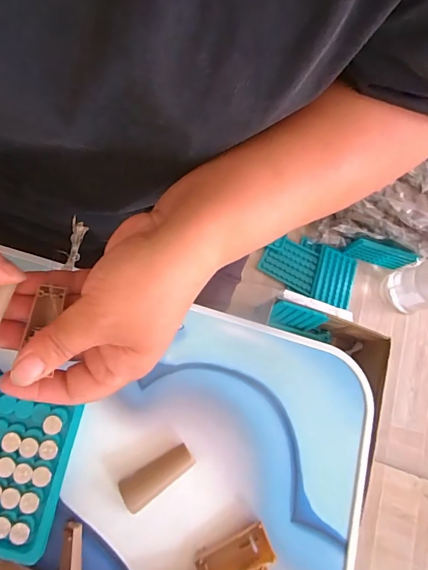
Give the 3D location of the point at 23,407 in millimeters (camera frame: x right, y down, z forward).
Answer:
(-125, 77, 251)

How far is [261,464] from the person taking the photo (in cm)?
28.5

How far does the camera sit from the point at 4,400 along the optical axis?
0.817 ft

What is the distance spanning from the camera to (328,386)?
0.302 meters

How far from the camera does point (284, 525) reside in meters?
0.279

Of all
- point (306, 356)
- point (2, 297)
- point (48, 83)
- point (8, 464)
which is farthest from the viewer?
point (306, 356)

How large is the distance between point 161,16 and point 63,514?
0.291 metres

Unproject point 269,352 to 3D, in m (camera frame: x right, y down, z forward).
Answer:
(0.039, 0.046, 0.298)

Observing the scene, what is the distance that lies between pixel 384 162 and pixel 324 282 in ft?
2.141

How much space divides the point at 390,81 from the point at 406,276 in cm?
71.2

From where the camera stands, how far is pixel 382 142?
0.233m

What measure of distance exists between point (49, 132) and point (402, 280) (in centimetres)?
81.0

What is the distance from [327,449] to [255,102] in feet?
0.767

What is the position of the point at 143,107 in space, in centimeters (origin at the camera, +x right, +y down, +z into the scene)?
(-3.6, -9.0, 18.1)

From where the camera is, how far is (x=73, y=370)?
0.716 ft

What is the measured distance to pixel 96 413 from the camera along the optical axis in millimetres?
271

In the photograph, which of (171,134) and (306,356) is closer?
(171,134)

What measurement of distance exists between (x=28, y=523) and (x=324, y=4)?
31.5 centimetres

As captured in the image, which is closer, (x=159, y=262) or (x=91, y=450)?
(x=159, y=262)

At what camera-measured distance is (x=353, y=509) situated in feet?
0.940

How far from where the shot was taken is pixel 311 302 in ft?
2.425

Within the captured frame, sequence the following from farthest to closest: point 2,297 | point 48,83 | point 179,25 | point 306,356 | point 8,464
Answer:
point 306,356 > point 8,464 > point 2,297 > point 48,83 > point 179,25

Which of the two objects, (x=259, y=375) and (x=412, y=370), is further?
(x=412, y=370)
